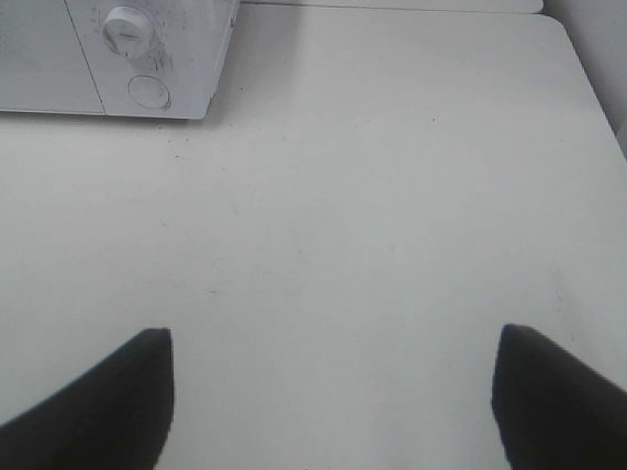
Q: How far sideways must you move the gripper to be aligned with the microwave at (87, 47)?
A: 20 cm to the left
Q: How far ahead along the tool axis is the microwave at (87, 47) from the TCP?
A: 39 cm
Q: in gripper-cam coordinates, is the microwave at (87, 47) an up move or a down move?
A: Up
